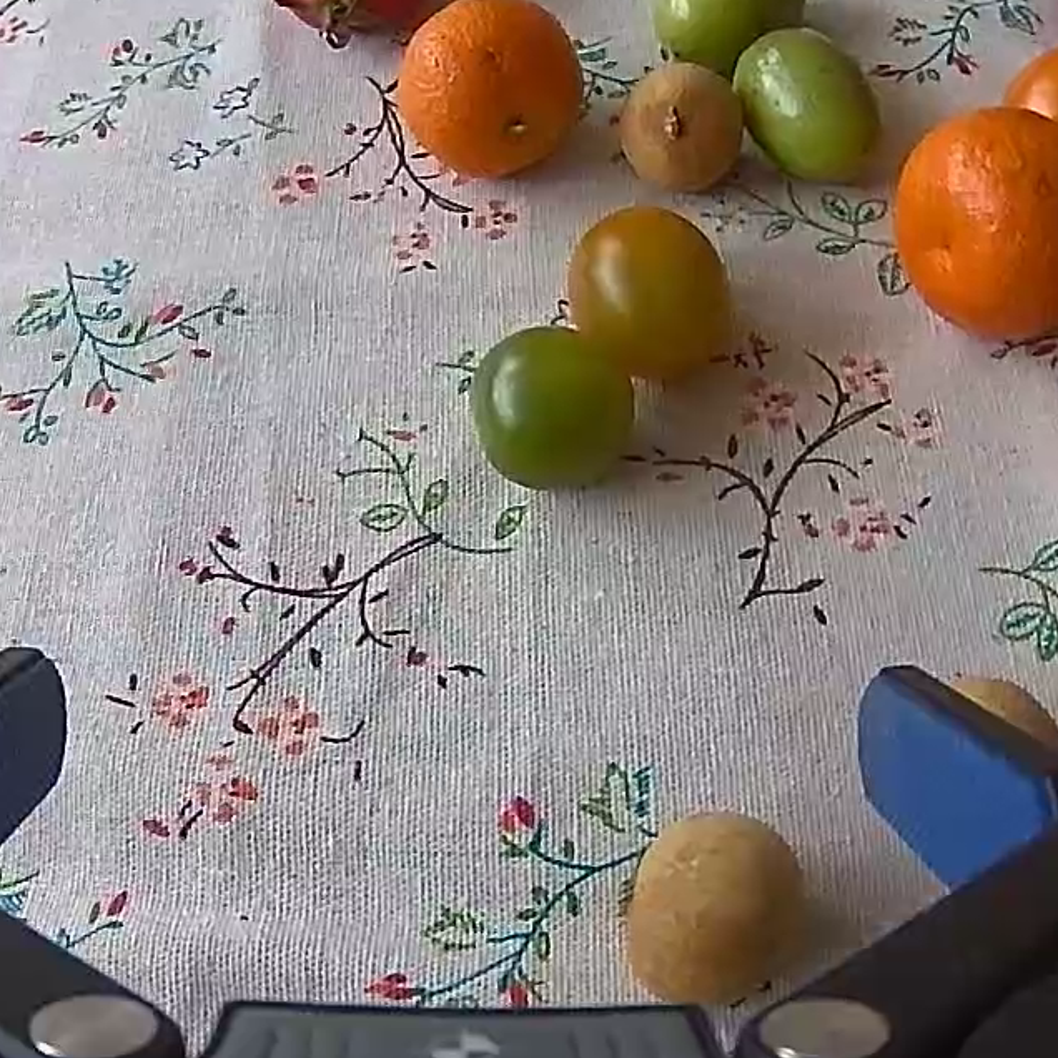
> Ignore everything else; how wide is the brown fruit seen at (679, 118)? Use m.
0.024 metres
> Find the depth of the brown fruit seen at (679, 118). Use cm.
23.0 centimetres
